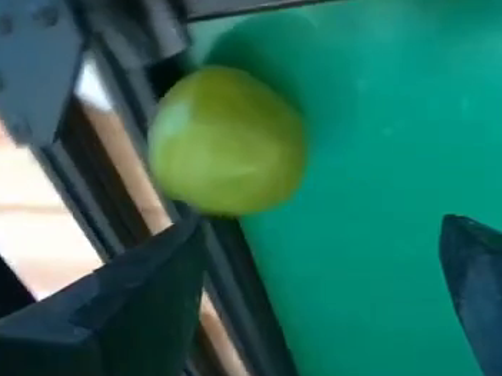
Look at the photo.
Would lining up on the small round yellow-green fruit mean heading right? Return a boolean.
false
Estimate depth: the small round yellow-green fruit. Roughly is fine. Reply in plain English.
It's about 136 mm away.
